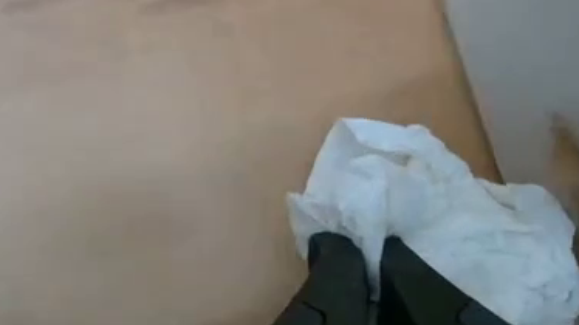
the white tissue wad near [452, 229] distance to camera: 11.4 centimeters
the spot at pixel [474, 6] distance to camera: 13.1 centimeters
the spot at pixel [469, 307] distance to camera: 6.9 centimeters
the spot at pixel [476, 99] distance to camera: 14.0 centimeters
the spot at pixel [274, 192] distance to camera: 12.1 centimeters
the spot at pixel [84, 135] distance to camera: 10.7 centimeters
camera depth of the spot at pixel [248, 277]: 11.7 centimeters
distance from the spot at pixel [225, 39] to the white tissue wad near [452, 229]: 6.9 centimeters
